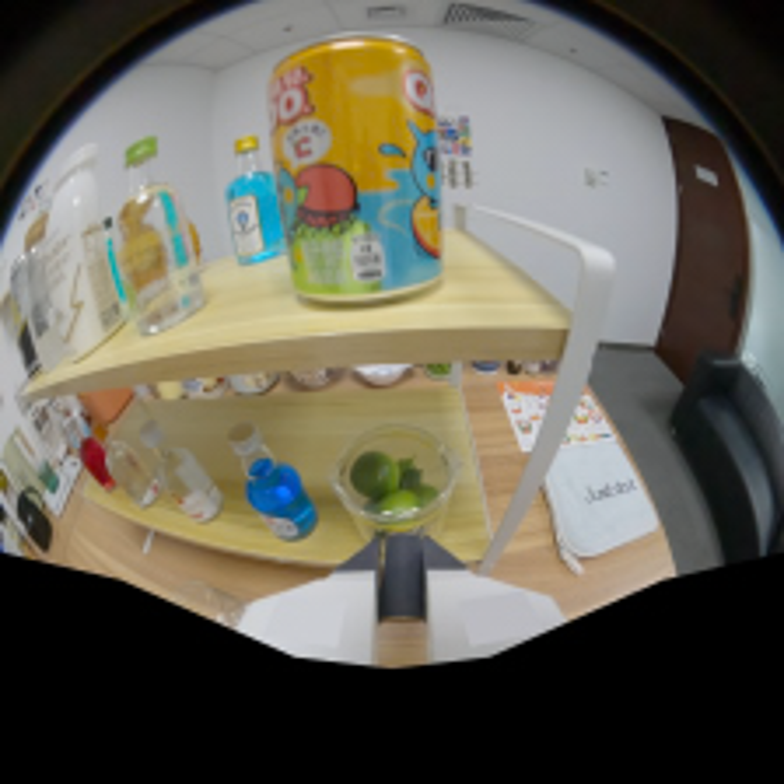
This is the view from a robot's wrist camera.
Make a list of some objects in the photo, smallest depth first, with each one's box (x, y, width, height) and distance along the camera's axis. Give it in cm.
wooden two-tier shelf: [24, 231, 546, 336]; 8.8 cm
blue liquid bottle: [224, 136, 63, 130]; 15.4 cm
blue liquid bottle: [228, 424, 90, 118]; 17.3 cm
clear glass bottle: [140, 420, 84, 102]; 18.1 cm

